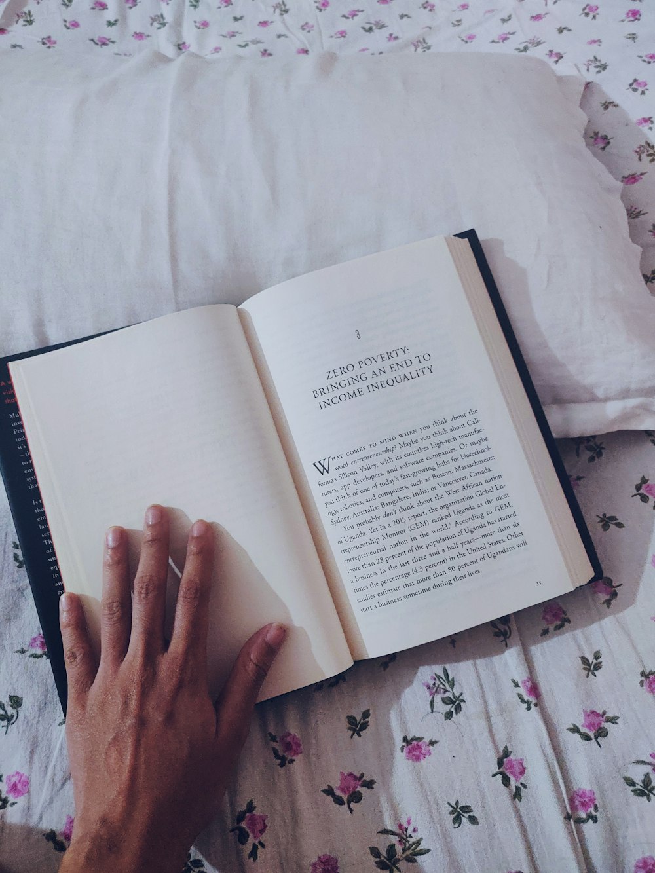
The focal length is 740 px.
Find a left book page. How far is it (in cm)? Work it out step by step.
Location: (185, 465)
Opposite edges: (80, 346), (331, 675)
Size in the image = sqrt((331 - 80)^2 + (675 - 346)^2) = 414 px
Actual size: about 25.0 cm
Depth = focal length * actual size / size in the image = 740 * 25.0 / 414 = 44.7 cm
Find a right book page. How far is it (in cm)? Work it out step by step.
Location: (412, 447)
Opposite edges: (346, 265), (479, 621)
Size in the image = sqrt((479 - 346)^2 + (621 - 265)^2) = 380 px
Actual size: about 22.9 cm
Depth = focal length * actual size / size in the image = 740 * 22.9 / 380 = 44.6 cm
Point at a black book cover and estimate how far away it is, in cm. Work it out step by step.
Location: (532, 399)
Opposite edges: (469, 231), (600, 577)
Size in the image = sqrt((600 - 469)^2 + (577 - 231)^2) = 370 px
Actual size: about 23.5 cm
Depth = focal length * actual size / size in the image = 740 * 23.5 / 370 = 47.0 cm
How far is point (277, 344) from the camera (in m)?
0.46
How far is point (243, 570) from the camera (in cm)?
43.7
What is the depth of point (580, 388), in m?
0.47
